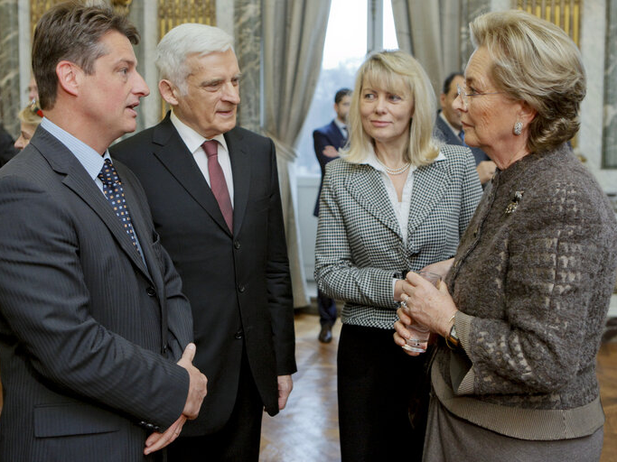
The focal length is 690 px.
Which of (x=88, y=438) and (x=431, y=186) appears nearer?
(x=88, y=438)

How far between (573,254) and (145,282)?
1.00 meters

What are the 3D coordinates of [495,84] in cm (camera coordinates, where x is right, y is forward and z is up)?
(44, 163, 34)

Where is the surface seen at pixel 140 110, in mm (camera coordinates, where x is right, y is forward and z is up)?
(-1636, 6730, 1174)

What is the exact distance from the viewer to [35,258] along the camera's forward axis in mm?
1454

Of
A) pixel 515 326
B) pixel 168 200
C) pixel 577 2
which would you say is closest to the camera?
pixel 515 326

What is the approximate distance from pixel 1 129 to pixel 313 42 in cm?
292

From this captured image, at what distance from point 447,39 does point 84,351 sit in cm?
524

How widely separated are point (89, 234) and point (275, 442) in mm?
2527

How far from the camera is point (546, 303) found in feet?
4.73

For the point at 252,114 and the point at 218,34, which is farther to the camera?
the point at 252,114

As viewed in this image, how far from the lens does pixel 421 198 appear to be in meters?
2.41

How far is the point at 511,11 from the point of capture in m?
1.68

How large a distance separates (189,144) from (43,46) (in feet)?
2.22

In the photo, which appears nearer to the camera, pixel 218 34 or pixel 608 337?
pixel 218 34

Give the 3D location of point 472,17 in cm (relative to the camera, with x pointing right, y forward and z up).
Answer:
(139, 590, 181)

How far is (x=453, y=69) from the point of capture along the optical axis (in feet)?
19.9

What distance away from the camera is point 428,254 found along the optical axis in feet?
7.85

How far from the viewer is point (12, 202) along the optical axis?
1.47 metres

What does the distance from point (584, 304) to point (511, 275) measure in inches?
6.1

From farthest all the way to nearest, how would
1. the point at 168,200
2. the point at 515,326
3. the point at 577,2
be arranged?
the point at 577,2 → the point at 168,200 → the point at 515,326

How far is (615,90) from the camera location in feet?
19.1

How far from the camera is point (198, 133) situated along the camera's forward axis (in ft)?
7.59
